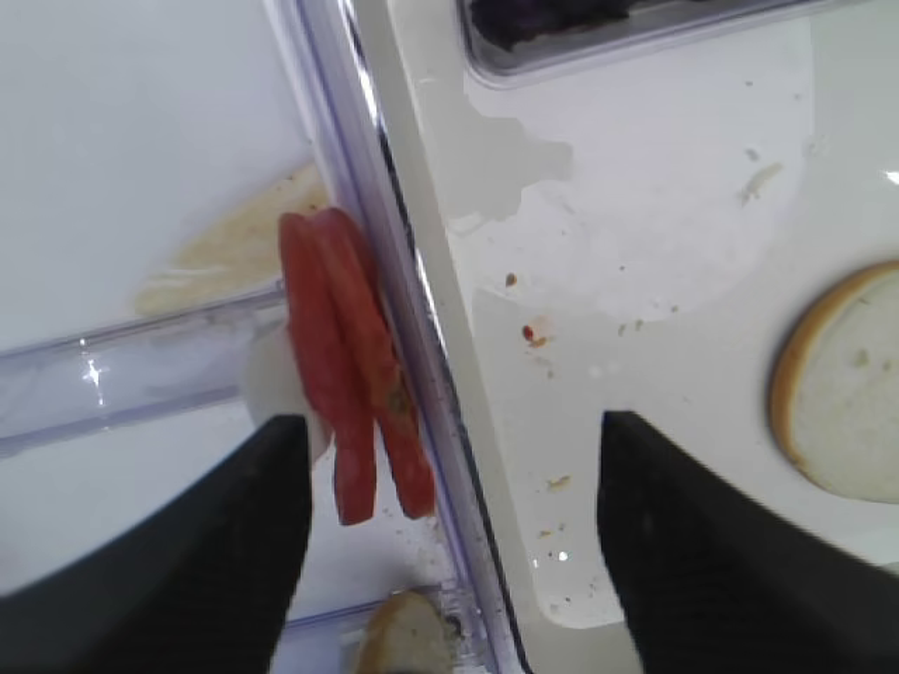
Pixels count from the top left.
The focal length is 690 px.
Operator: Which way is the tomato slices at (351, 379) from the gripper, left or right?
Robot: left
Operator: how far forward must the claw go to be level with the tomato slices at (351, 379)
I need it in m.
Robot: 0.063 m
